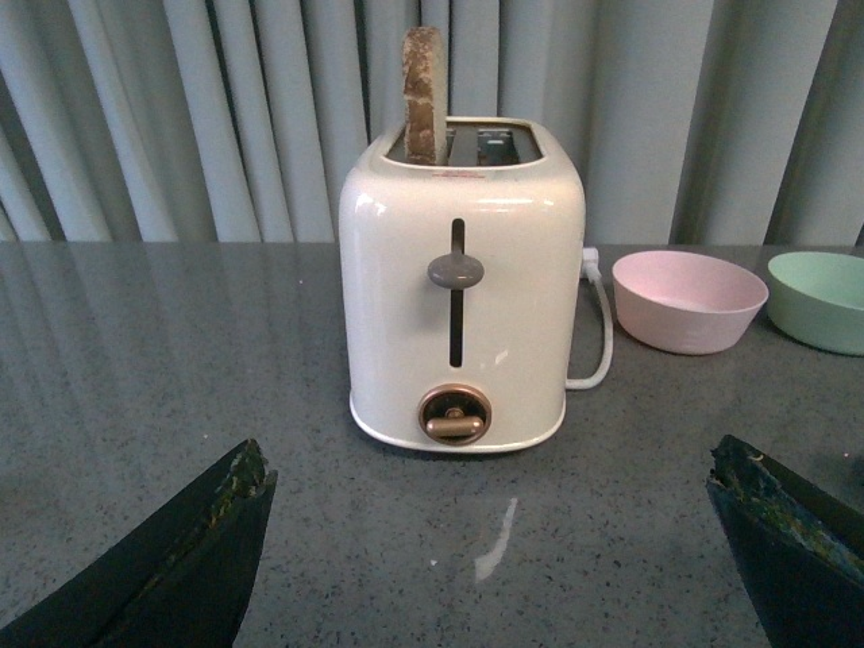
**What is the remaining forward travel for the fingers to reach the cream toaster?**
15 centimeters

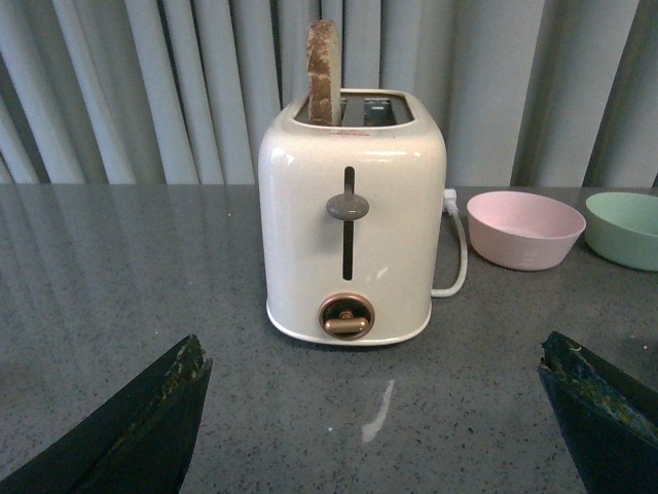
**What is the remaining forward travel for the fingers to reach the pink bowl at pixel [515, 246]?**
26 centimeters

